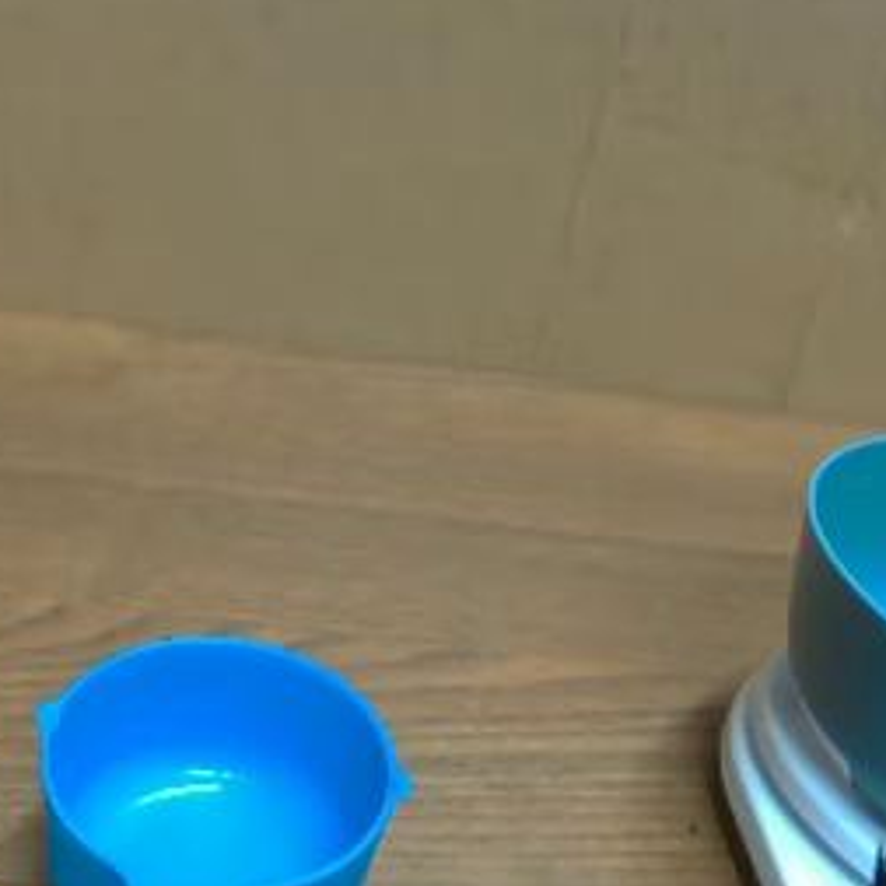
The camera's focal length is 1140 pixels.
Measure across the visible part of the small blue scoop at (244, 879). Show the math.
Actual size: about 7.1 cm
Endpoints: (55, 881), (363, 879)
Size in pixels = sqrt((363 - 55)^2 + (881 - 879)^2) = 308 px
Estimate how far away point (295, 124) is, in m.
0.569
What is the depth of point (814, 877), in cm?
30.6
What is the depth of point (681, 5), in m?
0.545
